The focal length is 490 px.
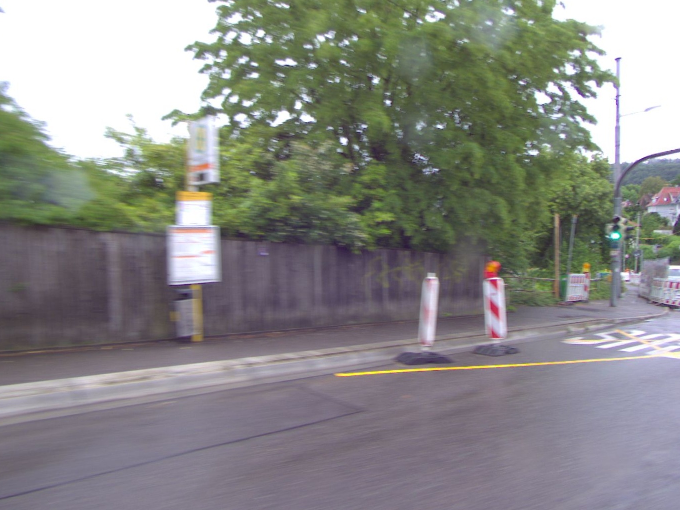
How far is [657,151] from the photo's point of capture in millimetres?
17449

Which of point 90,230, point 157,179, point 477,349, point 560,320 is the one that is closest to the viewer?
point 90,230

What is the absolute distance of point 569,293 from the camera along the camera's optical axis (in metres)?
18.8

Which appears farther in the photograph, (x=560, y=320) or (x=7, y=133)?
(x=560, y=320)

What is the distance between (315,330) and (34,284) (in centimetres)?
473

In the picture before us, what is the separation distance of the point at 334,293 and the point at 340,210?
167 centimetres

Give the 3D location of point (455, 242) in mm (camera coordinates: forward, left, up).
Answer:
(12798, -2940, 291)

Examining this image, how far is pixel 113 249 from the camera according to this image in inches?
289

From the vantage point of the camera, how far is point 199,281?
827 cm

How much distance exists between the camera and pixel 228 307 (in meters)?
8.63

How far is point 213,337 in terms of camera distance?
8.10 metres

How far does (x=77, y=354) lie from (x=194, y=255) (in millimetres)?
2149

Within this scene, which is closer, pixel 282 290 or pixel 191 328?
pixel 191 328

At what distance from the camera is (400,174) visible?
11490 millimetres

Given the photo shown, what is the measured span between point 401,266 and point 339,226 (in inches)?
92.3

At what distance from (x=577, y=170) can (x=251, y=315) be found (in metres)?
23.6

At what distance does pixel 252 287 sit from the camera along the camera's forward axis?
9.03 m

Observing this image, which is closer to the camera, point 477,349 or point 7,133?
point 7,133

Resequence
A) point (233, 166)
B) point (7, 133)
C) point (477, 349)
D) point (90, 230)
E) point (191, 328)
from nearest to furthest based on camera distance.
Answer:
point (7, 133) → point (90, 230) → point (191, 328) → point (477, 349) → point (233, 166)

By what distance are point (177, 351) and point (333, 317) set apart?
3.80m

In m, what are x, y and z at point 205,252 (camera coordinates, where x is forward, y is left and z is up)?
(7.88, 2.18, 0.04)

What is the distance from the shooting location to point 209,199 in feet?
30.9

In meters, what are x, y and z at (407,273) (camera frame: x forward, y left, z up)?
(12.02, -1.62, -0.44)
